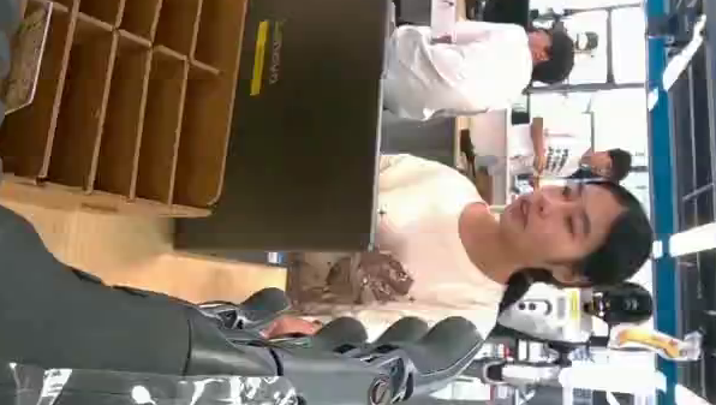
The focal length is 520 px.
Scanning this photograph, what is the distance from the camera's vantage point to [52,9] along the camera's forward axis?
0.285 meters

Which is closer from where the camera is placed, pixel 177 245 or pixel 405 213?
pixel 177 245

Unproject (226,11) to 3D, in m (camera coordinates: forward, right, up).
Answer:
(0.378, -0.097, 0.140)

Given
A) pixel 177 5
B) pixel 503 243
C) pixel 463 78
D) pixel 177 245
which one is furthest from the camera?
pixel 463 78

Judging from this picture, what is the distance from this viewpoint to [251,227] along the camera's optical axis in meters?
0.434

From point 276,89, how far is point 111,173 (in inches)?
6.53

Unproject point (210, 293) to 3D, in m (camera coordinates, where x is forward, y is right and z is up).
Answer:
(0.583, -0.166, -0.103)

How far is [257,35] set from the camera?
468 mm

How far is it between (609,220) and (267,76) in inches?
23.53

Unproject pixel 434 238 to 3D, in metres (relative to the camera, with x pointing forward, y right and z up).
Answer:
(0.967, 0.141, -0.067)

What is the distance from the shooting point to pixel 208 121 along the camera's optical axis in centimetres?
36.6

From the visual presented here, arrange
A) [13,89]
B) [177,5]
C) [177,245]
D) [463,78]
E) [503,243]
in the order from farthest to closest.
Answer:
1. [463,78]
2. [503,243]
3. [177,245]
4. [177,5]
5. [13,89]

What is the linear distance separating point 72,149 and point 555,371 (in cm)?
214.3

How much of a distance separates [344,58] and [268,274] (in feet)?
1.260

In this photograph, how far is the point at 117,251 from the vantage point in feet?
1.498

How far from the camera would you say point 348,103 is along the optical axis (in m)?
0.391

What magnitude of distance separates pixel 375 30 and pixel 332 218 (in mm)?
144

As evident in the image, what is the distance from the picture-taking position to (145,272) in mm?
485

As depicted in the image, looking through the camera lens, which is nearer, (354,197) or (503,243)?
(354,197)

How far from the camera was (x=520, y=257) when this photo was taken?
0.900 m

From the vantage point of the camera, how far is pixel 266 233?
0.422m

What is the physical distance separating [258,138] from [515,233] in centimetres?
58.1

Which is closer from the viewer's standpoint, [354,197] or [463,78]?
[354,197]
